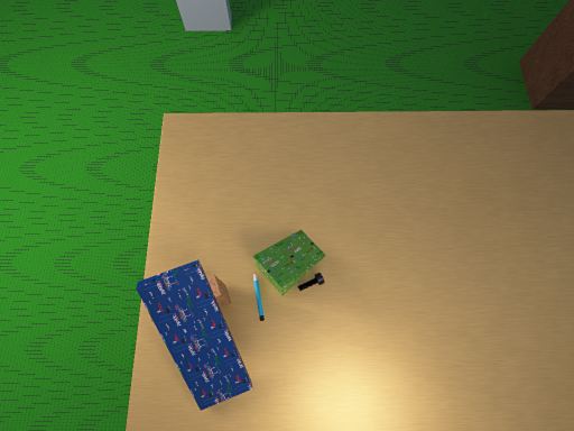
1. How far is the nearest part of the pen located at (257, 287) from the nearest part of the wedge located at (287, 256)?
1 cm
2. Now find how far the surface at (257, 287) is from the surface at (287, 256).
9 cm
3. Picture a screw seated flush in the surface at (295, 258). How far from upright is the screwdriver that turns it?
42°
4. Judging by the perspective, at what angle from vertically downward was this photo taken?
19°
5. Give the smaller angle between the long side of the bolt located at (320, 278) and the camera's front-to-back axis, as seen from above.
64°
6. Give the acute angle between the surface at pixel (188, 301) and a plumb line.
49°
